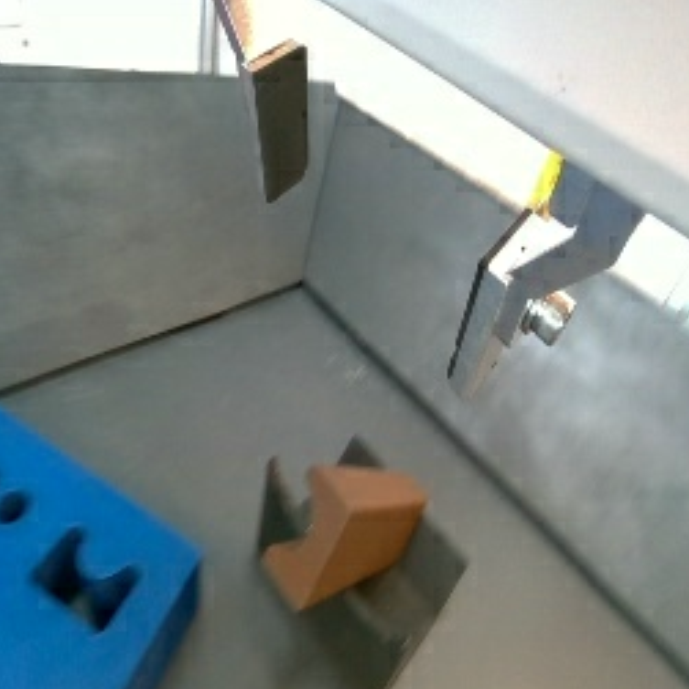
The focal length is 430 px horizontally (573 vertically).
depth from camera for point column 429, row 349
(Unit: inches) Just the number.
19.1

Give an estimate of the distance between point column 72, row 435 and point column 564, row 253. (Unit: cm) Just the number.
37.9

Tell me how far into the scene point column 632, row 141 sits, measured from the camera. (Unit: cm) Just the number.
6.3

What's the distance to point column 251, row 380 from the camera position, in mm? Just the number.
441

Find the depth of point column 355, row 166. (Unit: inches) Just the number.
23.4

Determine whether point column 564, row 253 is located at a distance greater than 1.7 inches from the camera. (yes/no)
Yes.

